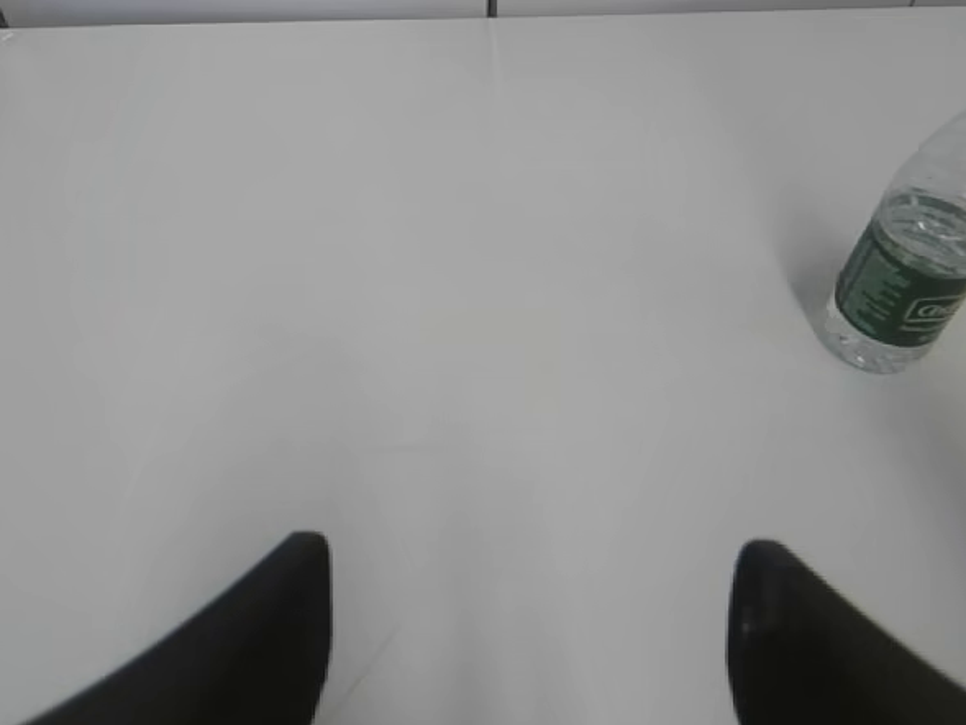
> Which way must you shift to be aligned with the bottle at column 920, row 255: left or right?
right
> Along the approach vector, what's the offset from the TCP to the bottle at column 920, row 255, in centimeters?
24.1
